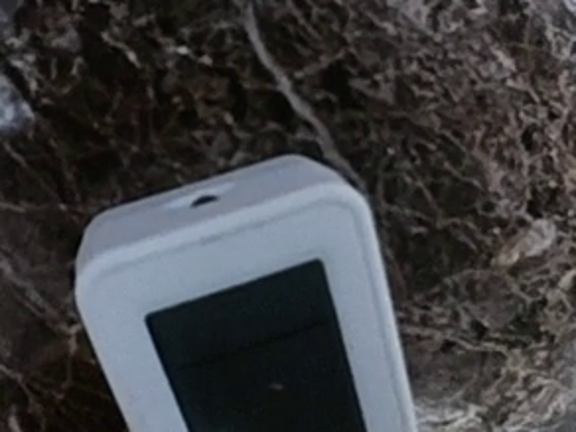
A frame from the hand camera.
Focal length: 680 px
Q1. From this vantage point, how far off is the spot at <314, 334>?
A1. 8.0 cm

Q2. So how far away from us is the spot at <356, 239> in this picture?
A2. 7.8 cm

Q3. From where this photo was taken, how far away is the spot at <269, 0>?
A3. 8.6 cm

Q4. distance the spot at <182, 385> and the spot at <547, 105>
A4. 6.9 cm

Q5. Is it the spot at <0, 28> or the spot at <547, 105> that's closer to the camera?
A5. The spot at <0, 28>

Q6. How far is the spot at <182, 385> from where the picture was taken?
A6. 7.8 cm

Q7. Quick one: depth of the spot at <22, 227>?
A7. 8.6 cm

